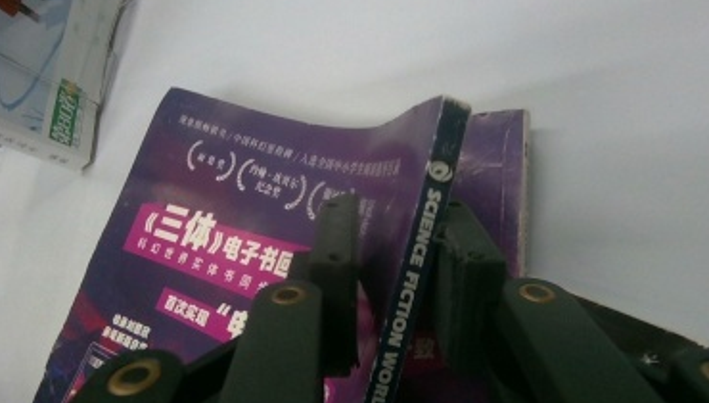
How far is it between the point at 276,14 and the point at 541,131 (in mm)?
162

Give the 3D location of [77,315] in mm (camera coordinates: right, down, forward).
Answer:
(-130, 54, 194)

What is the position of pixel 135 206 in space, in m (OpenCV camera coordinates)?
(-0.102, 0.002, 0.193)

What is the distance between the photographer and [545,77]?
0.142m

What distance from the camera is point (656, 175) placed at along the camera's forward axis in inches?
4.60

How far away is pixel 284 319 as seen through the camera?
0.211 feet

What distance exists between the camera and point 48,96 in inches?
10.58

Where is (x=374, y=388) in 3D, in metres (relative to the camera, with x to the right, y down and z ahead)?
(0.004, 0.035, 0.078)

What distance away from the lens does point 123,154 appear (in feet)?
0.878

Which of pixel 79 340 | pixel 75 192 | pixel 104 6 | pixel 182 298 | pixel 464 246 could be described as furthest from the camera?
pixel 104 6

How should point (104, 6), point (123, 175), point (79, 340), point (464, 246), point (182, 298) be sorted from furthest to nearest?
point (104, 6) → point (123, 175) → point (79, 340) → point (182, 298) → point (464, 246)

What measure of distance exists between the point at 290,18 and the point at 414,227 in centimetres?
18.3

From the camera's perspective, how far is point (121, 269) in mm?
188

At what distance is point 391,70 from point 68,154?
228mm

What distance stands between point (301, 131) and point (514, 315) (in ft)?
0.383

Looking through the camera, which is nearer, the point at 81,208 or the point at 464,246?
the point at 464,246

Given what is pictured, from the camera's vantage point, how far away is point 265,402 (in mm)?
49

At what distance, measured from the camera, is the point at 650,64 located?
127mm

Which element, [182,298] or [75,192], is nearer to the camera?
[182,298]

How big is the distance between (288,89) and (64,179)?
20.4cm

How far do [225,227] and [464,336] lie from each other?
0.117 m

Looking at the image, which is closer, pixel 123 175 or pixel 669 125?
pixel 669 125

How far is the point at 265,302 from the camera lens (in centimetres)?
6.9
